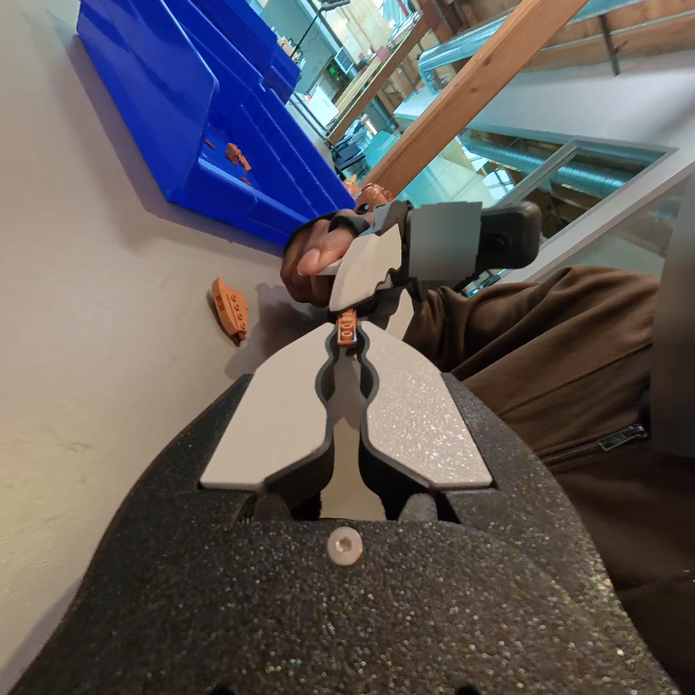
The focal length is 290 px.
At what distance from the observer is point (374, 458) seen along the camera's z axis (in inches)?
2.74

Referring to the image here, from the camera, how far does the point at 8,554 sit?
0.088m

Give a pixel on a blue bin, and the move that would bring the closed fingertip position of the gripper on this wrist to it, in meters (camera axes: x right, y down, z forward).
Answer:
[169, 113], offset (-0.142, -0.178, 0.089)

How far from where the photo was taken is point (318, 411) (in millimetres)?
81

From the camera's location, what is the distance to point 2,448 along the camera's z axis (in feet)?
0.327

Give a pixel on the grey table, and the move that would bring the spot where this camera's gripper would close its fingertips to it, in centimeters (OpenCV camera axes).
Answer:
(75, 338), offset (-12.7, 0.5, -0.7)

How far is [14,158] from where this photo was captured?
0.556 feet

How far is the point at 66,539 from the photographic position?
98 millimetres

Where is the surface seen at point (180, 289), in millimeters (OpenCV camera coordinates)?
(-117, -41, 205)

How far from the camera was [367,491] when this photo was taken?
22.4 cm

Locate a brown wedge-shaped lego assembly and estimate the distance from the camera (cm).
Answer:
[229, 310], 21.2 cm

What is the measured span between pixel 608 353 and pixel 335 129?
5.843 m

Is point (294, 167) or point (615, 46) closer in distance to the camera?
point (294, 167)

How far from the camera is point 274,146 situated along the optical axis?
0.435m

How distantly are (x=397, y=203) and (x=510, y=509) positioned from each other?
19.3 cm

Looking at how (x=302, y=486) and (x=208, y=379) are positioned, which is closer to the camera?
(x=302, y=486)

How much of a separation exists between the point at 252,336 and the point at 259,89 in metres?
0.443

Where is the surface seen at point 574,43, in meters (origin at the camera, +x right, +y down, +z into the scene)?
(2.475, -3.312, 3.178)

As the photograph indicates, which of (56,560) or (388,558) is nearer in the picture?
(388,558)

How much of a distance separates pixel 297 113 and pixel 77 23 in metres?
4.533
